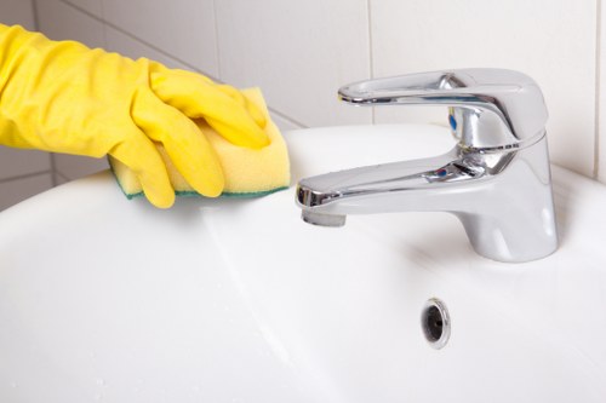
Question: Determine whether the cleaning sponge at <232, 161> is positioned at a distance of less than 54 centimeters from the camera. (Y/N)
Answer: N

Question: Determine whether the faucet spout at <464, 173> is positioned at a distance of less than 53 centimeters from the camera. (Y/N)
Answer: N

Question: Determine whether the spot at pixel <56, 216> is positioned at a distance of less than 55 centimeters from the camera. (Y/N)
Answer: N

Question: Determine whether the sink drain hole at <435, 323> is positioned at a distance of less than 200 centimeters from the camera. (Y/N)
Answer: Y

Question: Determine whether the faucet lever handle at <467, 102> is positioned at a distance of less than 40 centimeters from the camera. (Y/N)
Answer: N

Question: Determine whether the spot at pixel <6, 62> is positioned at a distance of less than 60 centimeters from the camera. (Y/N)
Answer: N

